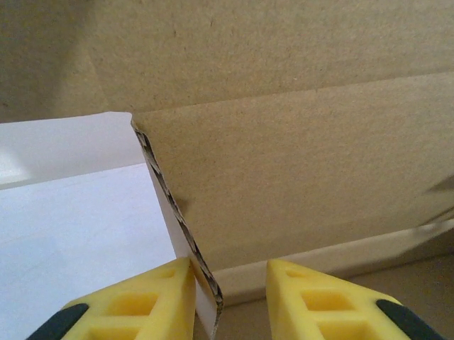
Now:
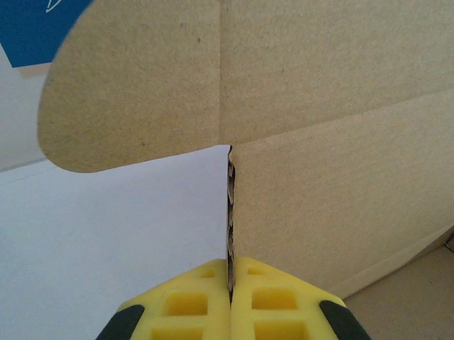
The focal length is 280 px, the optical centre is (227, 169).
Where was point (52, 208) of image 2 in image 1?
[95, 208]
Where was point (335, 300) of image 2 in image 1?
on the gripper
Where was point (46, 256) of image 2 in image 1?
[80, 245]
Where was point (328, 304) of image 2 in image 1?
on the gripper
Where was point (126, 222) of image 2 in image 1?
[158, 223]
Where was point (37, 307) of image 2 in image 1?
[62, 287]
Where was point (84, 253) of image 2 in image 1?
[114, 246]
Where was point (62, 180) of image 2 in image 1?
[108, 186]
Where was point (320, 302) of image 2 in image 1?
on the gripper
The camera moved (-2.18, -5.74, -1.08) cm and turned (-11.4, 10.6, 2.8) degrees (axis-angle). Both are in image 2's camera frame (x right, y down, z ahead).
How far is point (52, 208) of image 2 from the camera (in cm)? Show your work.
Same point in image 1: (95, 208)
Lens distortion: small
With the camera's turn undone = (95, 208) rotated by (11.4, -10.6, -2.8) degrees = (28, 162)
Shift in y = 162 - 208 = -46 px
Pixels from centre = 162 - 169 = -7 px
Depth = (focal length × move down - pixels from centre × move ahead) / shift = (280 × (-5.74) - (-7) × (-1.08)) / (-46) = (-1607.2 - 7.56) / (-46) = -1614.76 / (-46) = 35.1 cm
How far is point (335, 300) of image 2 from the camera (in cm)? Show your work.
Same point in image 1: it moves with the camera, so can't triangulate
Depth by eye ≈ 6.4 cm
